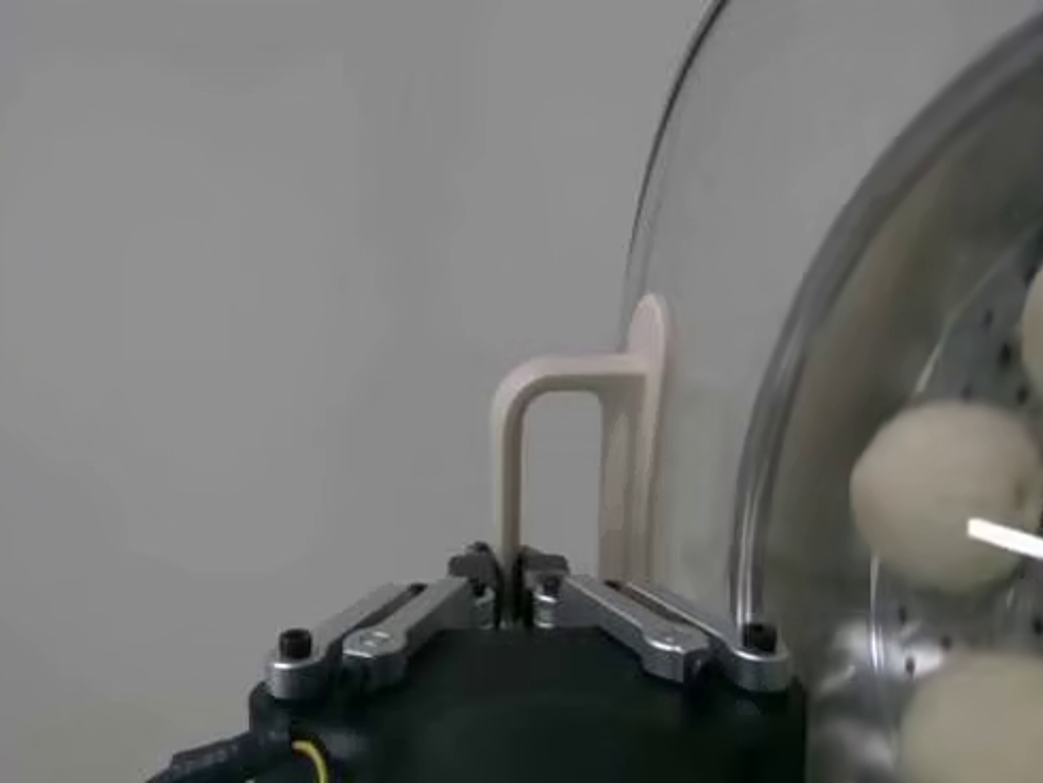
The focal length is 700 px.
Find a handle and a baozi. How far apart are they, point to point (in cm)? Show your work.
Handle: at (567, 447), depth ≈ 55.2 cm
Baozi: at (946, 496), depth ≈ 26.4 cm
Gap in the image plane ≈ 10.4 cm
Depth gap = 55.2 - 26.4 = 28.8 cm
Straight-line distance = sqrt(gap in the image plane^2 + depth gap^2) = sqrt(10.4^2 + 28.8^2) = 30.6 cm
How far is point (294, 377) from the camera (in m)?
0.56
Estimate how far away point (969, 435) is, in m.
0.27
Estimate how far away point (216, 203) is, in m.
0.54
